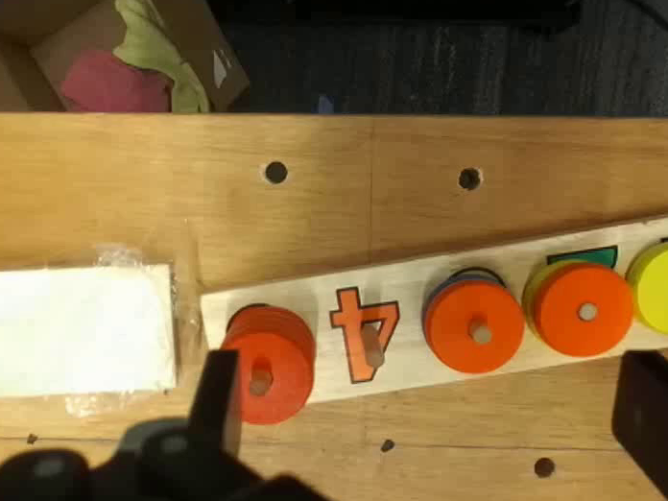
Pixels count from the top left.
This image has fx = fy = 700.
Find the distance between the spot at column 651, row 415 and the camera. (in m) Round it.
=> 0.15 metres
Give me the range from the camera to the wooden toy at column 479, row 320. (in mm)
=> 266 millimetres
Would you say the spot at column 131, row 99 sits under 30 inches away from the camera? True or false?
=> false
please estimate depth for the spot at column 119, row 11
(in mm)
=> 1148 millimetres
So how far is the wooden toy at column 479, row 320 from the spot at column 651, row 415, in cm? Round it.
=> 12 centimetres
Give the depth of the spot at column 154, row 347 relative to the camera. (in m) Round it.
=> 0.28 metres
